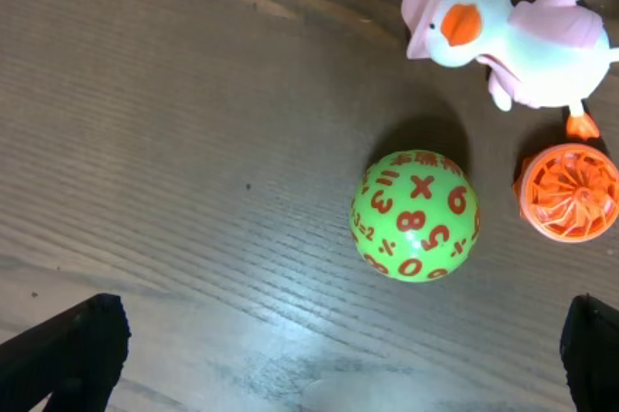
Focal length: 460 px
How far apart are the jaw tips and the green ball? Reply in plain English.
Straight-line range from the fingertips to the green ball: 116 millimeters.
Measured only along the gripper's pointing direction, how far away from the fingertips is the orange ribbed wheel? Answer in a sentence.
Projected onto the approach axis, the distance from the fingertips to the orange ribbed wheel comes to 136 millimeters.
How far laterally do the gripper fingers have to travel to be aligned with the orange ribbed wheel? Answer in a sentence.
Lining my fingers up with the orange ribbed wheel takes a sideways move of 121 millimeters right.
